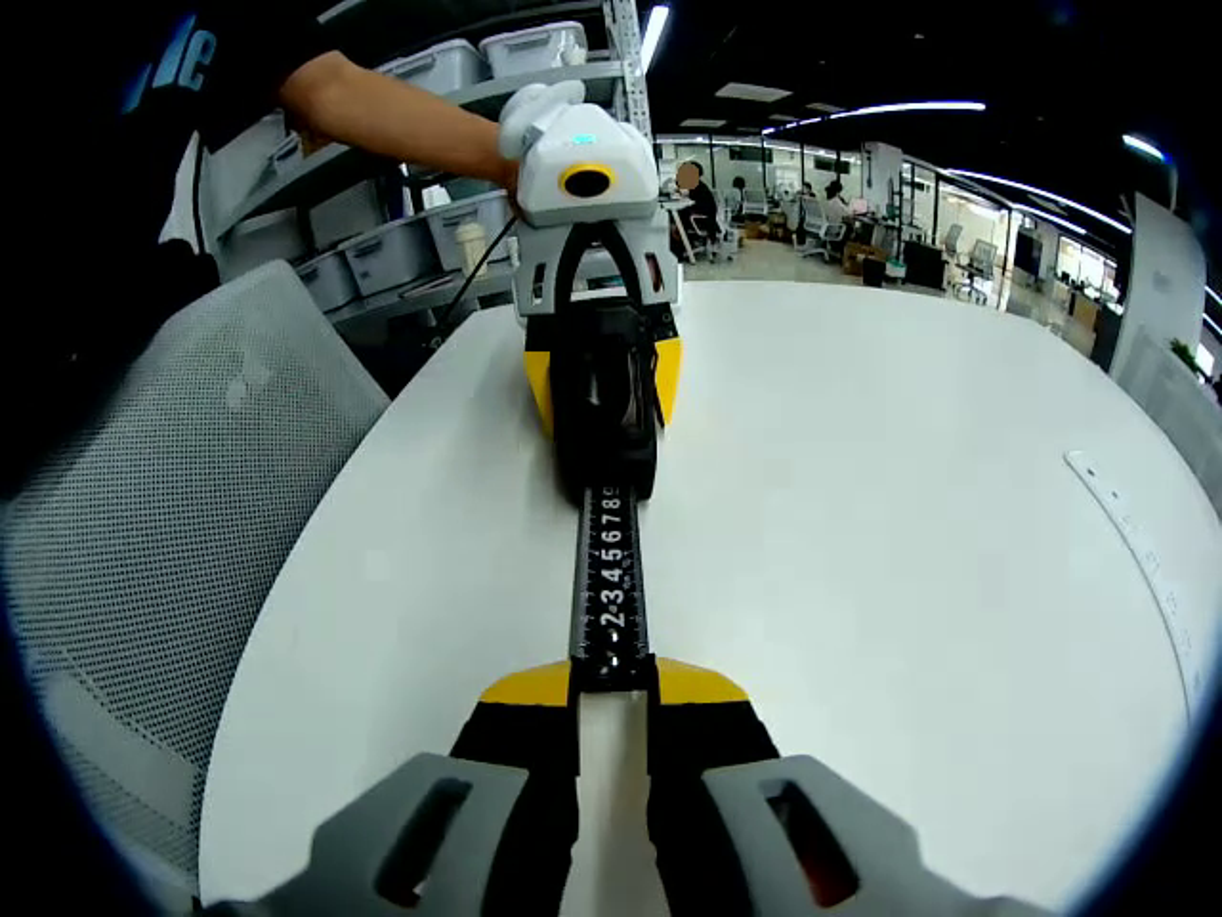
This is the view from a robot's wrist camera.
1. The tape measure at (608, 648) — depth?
125 mm
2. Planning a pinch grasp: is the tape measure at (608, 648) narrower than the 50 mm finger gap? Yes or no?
yes
